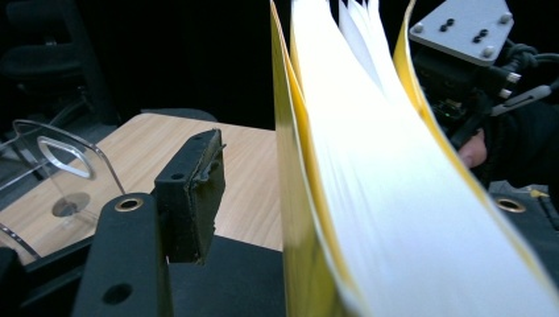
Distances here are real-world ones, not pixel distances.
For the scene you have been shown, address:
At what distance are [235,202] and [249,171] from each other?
66mm

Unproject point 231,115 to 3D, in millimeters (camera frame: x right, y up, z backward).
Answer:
(-230, 207, -1374)

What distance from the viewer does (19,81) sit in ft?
4.94

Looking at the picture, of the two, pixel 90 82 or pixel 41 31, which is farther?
pixel 41 31

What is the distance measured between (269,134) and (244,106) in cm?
82.7

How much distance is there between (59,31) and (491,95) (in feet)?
7.28

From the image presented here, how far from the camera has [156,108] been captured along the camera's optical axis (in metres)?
1.58

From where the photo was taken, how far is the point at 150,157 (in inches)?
18.58

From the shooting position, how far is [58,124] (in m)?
1.76

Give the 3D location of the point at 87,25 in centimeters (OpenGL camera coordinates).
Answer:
(-78.1, 54.1, -115.5)

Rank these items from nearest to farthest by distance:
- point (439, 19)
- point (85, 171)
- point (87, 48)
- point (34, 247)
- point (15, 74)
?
point (439, 19) < point (85, 171) < point (34, 247) < point (87, 48) < point (15, 74)

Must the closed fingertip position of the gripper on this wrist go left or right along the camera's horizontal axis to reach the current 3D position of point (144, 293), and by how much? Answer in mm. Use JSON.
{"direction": "left", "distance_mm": 27}

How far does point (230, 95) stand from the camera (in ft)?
4.28

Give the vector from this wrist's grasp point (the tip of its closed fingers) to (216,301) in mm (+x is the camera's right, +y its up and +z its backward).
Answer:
(-58, -126, -135)

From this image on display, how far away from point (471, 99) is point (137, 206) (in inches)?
9.25

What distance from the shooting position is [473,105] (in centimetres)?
21.3

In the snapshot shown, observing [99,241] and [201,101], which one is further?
[201,101]

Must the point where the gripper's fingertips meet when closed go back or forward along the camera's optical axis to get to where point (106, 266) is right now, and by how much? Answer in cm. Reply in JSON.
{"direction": "back", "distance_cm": 5.6}

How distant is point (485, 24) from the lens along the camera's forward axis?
0.19 m

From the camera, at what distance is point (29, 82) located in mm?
1522

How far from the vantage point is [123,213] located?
0.07 m

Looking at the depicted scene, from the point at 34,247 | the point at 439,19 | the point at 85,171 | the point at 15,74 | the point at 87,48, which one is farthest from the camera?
the point at 15,74

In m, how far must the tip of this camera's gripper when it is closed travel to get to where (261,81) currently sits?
1.14

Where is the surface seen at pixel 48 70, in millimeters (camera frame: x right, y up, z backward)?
(-1224, 466, -1501)

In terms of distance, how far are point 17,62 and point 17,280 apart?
2051 millimetres

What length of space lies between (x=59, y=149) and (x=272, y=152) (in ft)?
0.92

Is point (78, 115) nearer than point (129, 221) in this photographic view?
No
